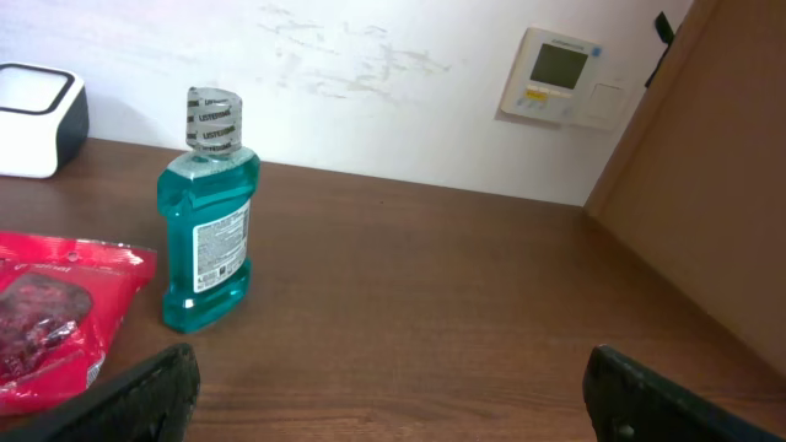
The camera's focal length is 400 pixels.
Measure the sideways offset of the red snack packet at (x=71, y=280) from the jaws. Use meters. 0.216 left
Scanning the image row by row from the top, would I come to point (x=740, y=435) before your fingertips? no
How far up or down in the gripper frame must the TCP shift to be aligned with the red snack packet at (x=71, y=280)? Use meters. 0.077 down
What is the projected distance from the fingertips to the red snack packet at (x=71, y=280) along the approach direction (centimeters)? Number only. 15.3
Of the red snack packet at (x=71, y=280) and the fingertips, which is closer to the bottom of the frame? the fingertips
